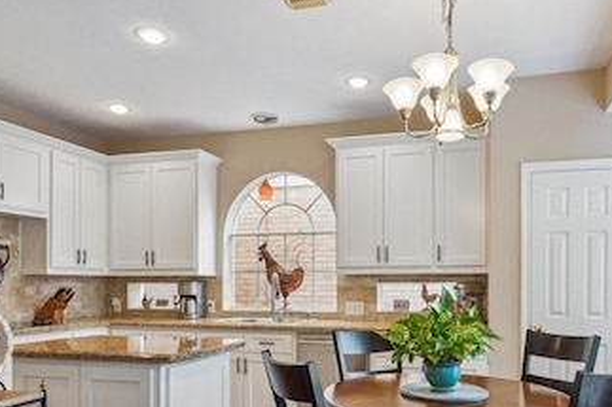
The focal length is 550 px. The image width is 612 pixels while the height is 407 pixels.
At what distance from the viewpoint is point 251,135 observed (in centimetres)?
544

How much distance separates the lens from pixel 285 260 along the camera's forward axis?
527 centimetres

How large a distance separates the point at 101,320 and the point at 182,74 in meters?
2.36

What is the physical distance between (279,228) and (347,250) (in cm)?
96

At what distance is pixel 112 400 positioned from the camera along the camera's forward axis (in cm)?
263

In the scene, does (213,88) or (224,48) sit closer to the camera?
(224,48)

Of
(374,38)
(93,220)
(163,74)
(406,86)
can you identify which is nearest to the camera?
(406,86)

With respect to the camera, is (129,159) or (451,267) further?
(129,159)

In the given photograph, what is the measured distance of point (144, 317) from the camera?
17.9 ft

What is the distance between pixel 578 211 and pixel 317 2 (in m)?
2.22

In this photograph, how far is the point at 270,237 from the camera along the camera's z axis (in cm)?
537

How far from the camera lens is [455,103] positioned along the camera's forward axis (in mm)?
2441

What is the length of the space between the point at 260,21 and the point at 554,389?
98.8 inches

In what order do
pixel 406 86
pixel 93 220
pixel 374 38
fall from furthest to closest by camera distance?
pixel 93 220 > pixel 374 38 > pixel 406 86

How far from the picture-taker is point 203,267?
517 cm

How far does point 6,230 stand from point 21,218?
0.49 ft

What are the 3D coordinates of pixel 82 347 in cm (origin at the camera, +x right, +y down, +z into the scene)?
(-114, 75, 287)

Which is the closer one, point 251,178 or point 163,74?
point 163,74

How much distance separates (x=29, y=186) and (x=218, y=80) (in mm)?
1767

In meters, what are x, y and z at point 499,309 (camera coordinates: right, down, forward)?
(1.40, 0.77, 3.83)

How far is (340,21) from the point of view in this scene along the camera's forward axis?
3.23 metres

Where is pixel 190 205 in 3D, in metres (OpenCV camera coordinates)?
(-1.03, 0.04, 5.16)

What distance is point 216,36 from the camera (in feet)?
11.4
